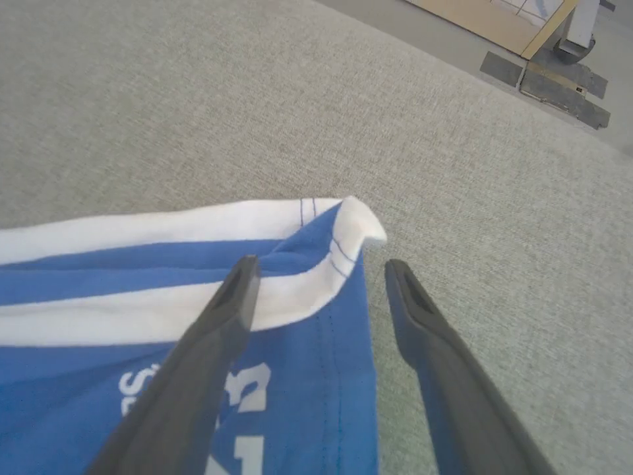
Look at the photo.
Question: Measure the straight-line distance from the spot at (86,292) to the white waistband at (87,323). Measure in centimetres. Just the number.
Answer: 1.2

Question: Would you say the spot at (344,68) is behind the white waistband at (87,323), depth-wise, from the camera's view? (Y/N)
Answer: Y

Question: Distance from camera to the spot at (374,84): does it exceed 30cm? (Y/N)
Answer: N

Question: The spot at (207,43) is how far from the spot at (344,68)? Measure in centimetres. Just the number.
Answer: 7.2

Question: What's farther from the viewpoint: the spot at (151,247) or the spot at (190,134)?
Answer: spot at (190,134)

